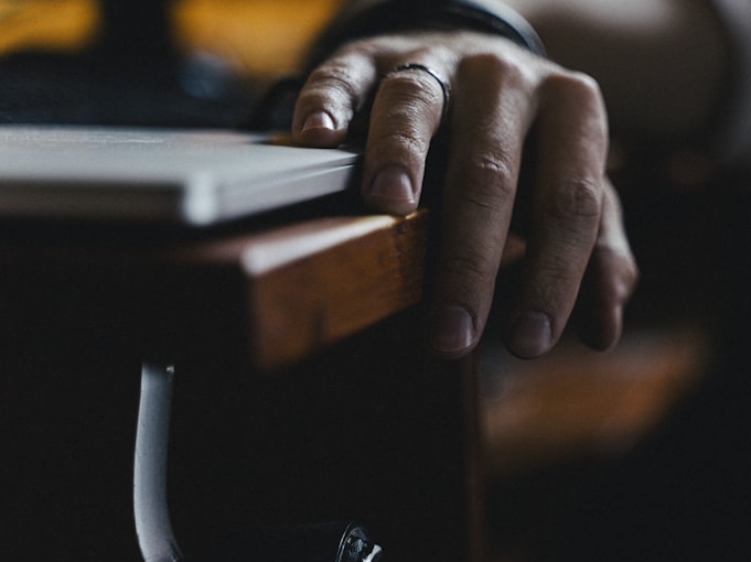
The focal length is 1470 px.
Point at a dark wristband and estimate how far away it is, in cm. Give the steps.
Location: (427, 19)
Edges: (319, 36), (524, 19)
Span in the image = √((524 - 319)² + (36 - 19)²) = 206 px
Actual span ≈ 6.8 cm
Distance = focal length · actual span / span in the image = 1470 · 6.8 / 206 = 48.5 cm
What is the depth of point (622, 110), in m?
0.60
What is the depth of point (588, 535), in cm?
68.5
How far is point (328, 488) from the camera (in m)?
0.41
